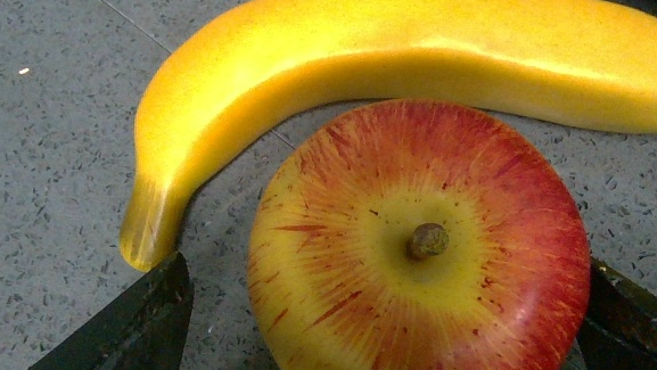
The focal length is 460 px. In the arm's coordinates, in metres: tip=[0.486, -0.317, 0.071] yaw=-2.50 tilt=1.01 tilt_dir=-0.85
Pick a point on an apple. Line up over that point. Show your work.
Apple: at (418, 256)
Where the gripper would land: (368, 259)
Offset right in the picture: about 0.009 m
Offset up in the picture: about -0.005 m
Picture right, in the arm's axes = (cos(yaw), sin(yaw)) = (cos(-2.50), sin(-2.50)) = (-0.801, -0.598)
Picture up, in the arm's axes = (-sin(yaw), cos(yaw)) = (0.598, -0.801)
Move = offset right * picture right + offset up * picture up = 0.009 * (-0.801, -0.598) + (-0.005) * (0.598, -0.801) = (-0.010, -0.001) m
Target = tip + move = (0.486, -0.317) + (-0.010, -0.001) = (0.476, -0.318) m
Distance to move = sqrt((-0.010)^2 + (-0.001)^2) = 0.010 m
Lined up before the move (within 0.02 m)? 0.010 < 0.02, so yes
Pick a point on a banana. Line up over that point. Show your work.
Banana: at (515, 48)
Where the gripper would land: (368, 259)
Offset right in the picture: about 0.044 m
Offset up in the picture: about 0.062 m
Picture right, in the arm's axes = (cos(yaw), sin(yaw)) = (cos(-2.50), sin(-2.50)) = (-0.801, -0.598)
Picture up, in the arm's axes = (-sin(yaw), cos(yaw)) = (0.598, -0.801)
Move = offset right * picture right + offset up * picture up = 0.044 * (-0.801, -0.598) + 0.062 * (0.598, -0.801) = (0.002, -0.076) m
Target = tip + move = (0.486, -0.317) + (0.002, -0.076) = (0.488, -0.393) m
Distance to move = sqrt(0.002^2 + (-0.076)^2) = 0.076 m
Lined up before the move (within 0.02 m)? 0.076 >= 0.02, so no
